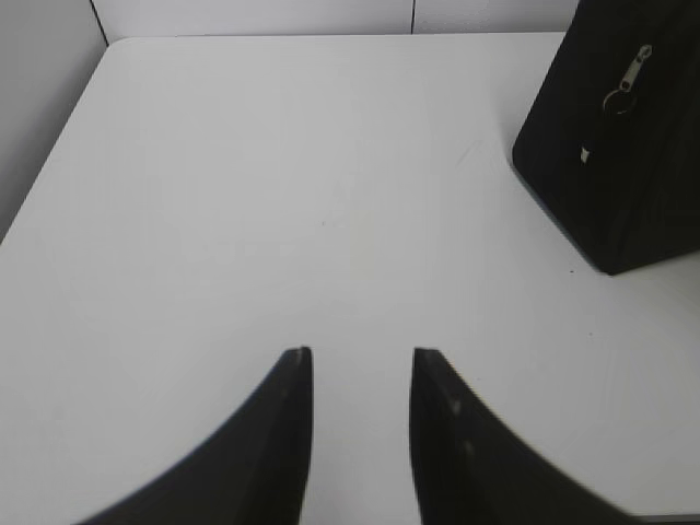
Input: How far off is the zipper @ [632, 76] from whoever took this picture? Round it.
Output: 37 centimetres
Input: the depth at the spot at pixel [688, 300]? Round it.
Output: 41 centimetres
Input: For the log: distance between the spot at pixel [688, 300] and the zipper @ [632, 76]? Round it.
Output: 17 centimetres
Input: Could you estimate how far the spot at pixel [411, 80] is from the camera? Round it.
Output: 61 centimetres
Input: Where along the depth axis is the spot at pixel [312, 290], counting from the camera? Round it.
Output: 42 centimetres
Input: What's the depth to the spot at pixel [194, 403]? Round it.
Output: 36 centimetres
